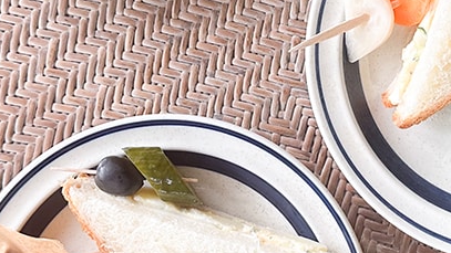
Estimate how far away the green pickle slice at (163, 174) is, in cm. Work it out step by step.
Edges: (138, 147), (190, 208)
Real size ≈ 3.7 cm
Size in pixels = √((190 - 138)² + (208 - 147)²) = 80 px
Focal length ≈ 920 px
Distance from the camera = focal length × real size / size in pixels = 920 × 3.7 / 80 = 42.5 cm
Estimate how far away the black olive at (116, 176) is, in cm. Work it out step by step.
Edges: (93, 177), (144, 177)
Real size ≈ 2.3 cm
Size in pixels = 144 - 93 = 51 px
Distance from the camera = focal length × real size / size in pixels = 920 × 2.3 / 51 = 41.5 cm
